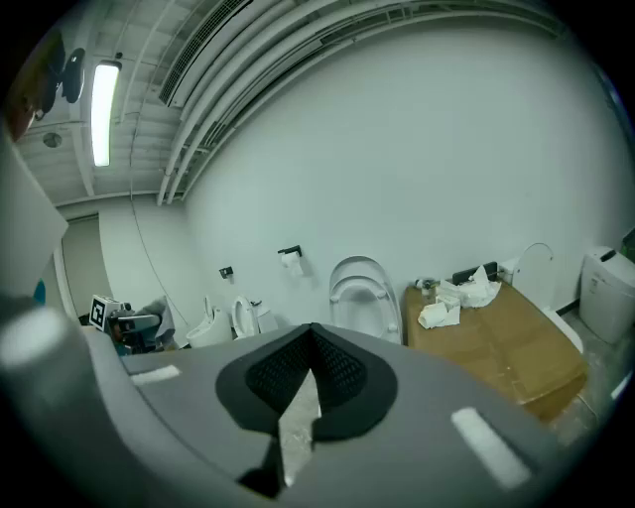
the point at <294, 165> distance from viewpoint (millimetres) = 1089
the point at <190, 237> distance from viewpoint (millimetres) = 2204
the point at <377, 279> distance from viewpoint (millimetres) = 732
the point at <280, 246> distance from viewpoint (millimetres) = 1298
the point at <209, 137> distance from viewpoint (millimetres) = 1282
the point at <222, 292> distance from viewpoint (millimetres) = 1990
